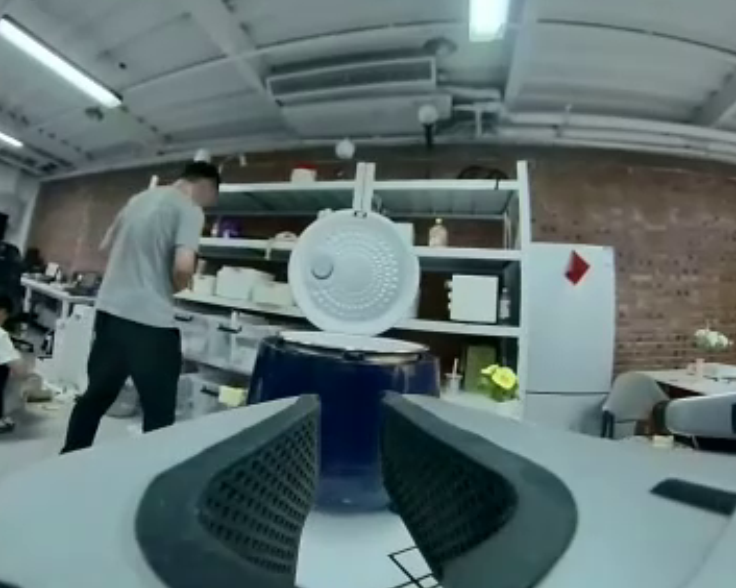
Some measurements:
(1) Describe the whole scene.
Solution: A dark blue rice cooker with its white lid open stands in front of two dark gripper fingers on a white surface. Behind it are white shelves holding boxes and other items, a fridge, and a person in a grey shirt and black trousers. The room has brick walls and a white ceiling with bright strip lights.
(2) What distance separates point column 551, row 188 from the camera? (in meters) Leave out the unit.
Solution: 2.23
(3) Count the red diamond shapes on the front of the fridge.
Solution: There is one red diamond shape on the fridge.
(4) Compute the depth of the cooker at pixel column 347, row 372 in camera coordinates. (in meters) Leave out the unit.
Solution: 0.37
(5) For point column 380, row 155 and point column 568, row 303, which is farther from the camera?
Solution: point column 380, row 155
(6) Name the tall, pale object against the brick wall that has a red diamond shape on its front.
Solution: It is a refrigerator.
